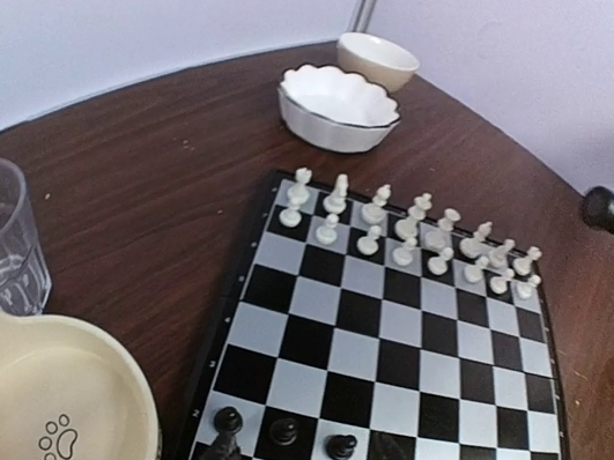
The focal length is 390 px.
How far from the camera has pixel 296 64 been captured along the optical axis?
21.76 inches

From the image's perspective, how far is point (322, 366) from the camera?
0.229 m

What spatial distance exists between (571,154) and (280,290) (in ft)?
1.927

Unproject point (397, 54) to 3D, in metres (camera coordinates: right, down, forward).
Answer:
(0.135, -0.262, 0.533)

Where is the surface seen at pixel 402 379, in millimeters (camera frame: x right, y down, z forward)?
(62, 96, 233)

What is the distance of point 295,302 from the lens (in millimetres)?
256

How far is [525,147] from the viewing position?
61.9cm

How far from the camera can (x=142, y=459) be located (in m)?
0.153

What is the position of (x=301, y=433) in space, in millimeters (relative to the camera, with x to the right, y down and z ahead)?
(-3, 114, 197)

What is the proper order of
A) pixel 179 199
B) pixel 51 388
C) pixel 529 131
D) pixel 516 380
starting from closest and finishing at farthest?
pixel 51 388 < pixel 516 380 < pixel 179 199 < pixel 529 131

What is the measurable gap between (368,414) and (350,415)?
0.011m

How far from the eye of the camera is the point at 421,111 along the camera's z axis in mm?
538

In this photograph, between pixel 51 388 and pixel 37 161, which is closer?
pixel 51 388

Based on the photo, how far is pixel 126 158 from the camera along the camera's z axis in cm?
33.4

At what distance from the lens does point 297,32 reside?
0.629 meters

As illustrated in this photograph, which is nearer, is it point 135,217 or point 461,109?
point 135,217

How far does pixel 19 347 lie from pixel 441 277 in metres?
0.304

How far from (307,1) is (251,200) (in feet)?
1.482

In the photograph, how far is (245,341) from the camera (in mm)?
229

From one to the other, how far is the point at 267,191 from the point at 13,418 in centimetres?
25.2

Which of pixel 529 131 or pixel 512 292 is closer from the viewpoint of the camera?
pixel 512 292

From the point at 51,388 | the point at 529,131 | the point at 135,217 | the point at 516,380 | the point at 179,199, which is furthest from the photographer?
the point at 529,131

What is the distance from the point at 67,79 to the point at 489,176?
535 mm
